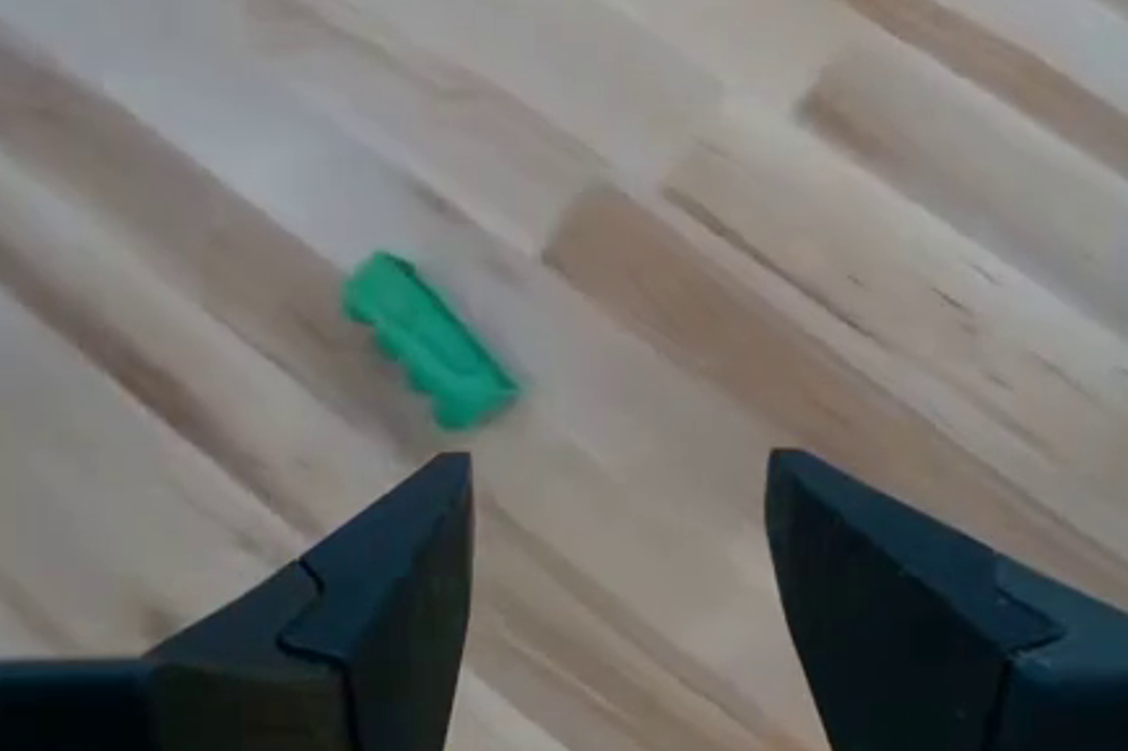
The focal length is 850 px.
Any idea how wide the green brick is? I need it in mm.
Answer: About 26mm.
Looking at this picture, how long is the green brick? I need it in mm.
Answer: About 70mm.
